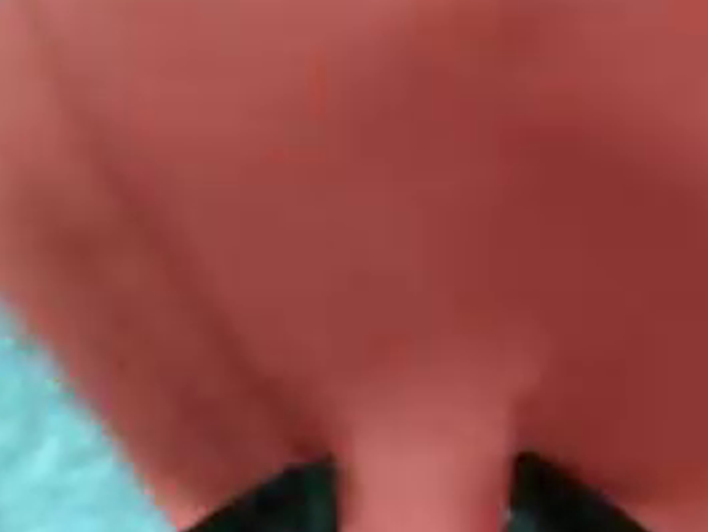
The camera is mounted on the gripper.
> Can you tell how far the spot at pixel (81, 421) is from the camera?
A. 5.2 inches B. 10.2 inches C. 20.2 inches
A
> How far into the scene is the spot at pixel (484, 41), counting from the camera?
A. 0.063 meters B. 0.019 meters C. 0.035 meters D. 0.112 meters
D
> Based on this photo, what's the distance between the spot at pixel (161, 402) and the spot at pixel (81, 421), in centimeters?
1.0 centimeters
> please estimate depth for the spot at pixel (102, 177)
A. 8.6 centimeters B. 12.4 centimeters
B
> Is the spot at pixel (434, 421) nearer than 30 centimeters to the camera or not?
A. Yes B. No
A
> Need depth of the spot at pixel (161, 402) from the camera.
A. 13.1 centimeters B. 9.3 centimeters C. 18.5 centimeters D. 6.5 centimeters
A
